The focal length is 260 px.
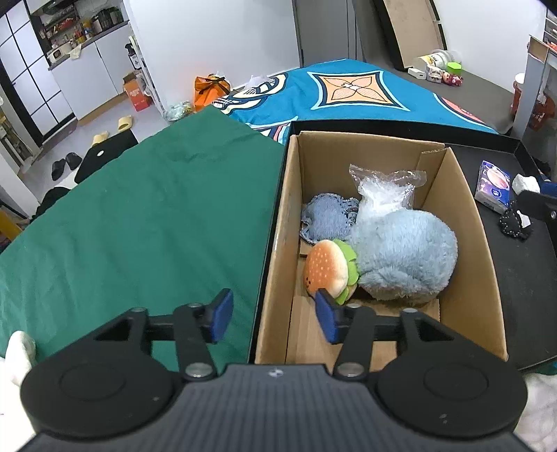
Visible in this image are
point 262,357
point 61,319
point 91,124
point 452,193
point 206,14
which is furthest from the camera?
point 91,124

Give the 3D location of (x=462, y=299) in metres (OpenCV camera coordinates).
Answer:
(0.147, 0.053, 0.159)

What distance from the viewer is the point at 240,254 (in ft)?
0.920

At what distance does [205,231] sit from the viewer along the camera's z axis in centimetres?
30.8

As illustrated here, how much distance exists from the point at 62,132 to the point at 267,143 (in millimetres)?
2876

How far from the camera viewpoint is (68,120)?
77.46 inches

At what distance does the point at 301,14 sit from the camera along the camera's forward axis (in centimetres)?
112.2

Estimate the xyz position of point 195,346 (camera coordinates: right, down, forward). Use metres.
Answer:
(-0.023, 0.034, 0.070)

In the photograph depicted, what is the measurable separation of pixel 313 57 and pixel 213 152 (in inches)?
53.50

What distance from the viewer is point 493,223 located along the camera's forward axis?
239 mm

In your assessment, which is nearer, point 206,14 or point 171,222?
point 171,222

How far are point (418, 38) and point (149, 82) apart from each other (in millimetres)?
1453

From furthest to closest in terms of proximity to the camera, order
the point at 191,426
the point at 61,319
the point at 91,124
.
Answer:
the point at 91,124
the point at 61,319
the point at 191,426

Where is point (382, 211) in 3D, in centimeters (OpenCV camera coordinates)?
(9.5, -1.8, 21.3)

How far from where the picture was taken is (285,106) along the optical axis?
17.45 inches

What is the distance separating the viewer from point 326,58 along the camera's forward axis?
4.027 ft

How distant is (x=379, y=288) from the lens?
0.172 m

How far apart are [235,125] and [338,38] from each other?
110.3cm

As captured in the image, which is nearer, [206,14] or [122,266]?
[122,266]

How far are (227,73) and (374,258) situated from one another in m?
1.484

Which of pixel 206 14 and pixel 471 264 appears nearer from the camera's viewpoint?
pixel 471 264

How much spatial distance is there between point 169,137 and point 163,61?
1.018m

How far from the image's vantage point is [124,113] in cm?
168.0
